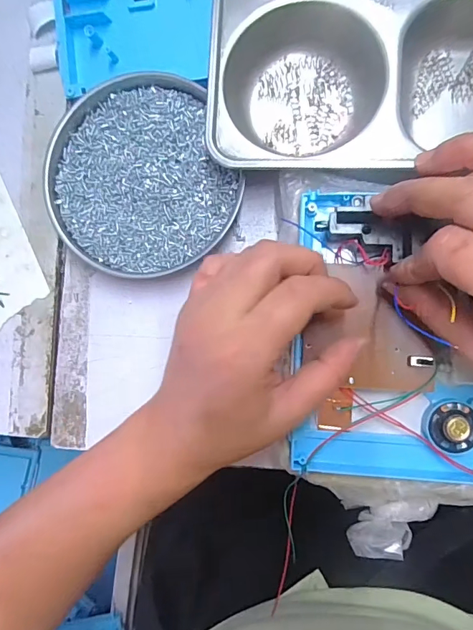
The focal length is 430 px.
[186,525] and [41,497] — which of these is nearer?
[41,497]

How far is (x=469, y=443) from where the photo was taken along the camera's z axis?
9.52 inches

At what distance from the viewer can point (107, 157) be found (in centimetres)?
30.6

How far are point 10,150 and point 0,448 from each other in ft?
1.399

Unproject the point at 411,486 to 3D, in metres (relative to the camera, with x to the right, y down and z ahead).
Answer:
(0.100, 0.099, 0.245)

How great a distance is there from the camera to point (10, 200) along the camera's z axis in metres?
0.316

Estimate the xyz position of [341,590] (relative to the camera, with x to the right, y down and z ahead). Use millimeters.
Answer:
(75, 197, 305)

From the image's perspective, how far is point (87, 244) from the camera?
29.2cm

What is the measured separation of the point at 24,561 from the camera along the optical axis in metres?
0.245

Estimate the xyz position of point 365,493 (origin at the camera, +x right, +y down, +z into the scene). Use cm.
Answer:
(7.6, 10.5, 25.1)

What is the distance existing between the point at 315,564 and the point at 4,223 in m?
0.346

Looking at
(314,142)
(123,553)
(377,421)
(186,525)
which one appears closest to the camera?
(377,421)

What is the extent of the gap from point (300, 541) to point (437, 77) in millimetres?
346

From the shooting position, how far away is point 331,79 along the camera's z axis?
0.952 feet

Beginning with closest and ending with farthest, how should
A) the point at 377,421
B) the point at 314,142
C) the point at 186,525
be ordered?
the point at 377,421
the point at 314,142
the point at 186,525

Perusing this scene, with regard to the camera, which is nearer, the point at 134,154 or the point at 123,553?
the point at 134,154

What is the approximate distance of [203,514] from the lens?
0.384 m

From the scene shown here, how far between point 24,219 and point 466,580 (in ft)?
1.329

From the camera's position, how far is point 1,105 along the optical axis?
319 millimetres

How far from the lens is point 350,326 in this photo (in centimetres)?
25.0

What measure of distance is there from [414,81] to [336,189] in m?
0.097

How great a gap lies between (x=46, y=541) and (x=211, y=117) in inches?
10.63

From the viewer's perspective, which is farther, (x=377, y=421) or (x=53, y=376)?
(x=53, y=376)
